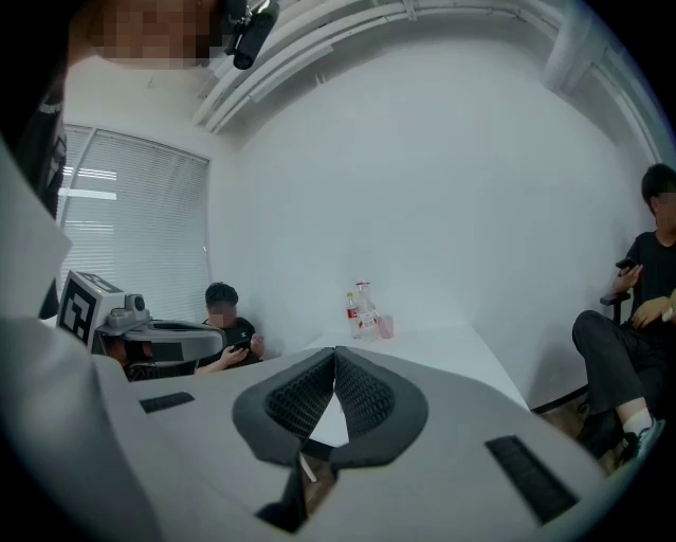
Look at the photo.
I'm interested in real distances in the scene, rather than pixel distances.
[INFO] direct distance the spot at (x=285, y=131)–the spot at (x=475, y=184): 54.8 in
[INFO] deeper of the spot at (x=237, y=246) and the spot at (x=402, y=173): The spot at (x=237, y=246)
[INFO] the spot at (x=423, y=357) distance from lens: 20.1 in
[INFO] distance from camera to the spot at (x=197, y=249): 41.1 in
[INFO] sensor-to-spot at (x=285, y=131) distance: 40.4 in
[INFO] the spot at (x=475, y=184) z-depth: 22.3 in
